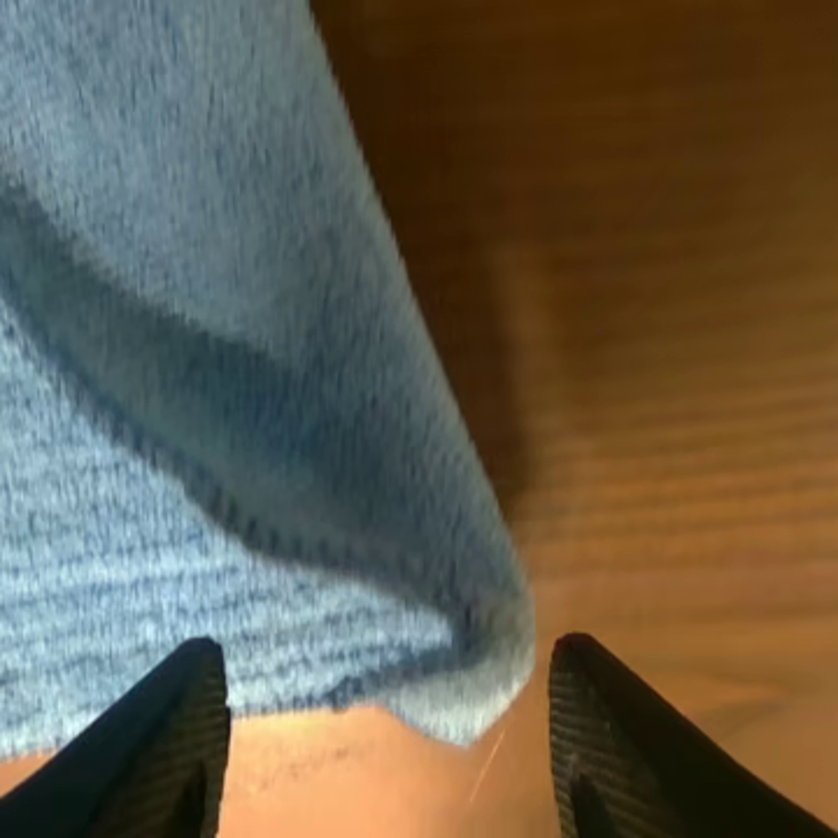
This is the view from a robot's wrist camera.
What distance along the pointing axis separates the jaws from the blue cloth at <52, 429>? 2.8 centimetres.
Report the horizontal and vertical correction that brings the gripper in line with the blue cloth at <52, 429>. 4.8 centimetres to the left; 2.3 centimetres up.
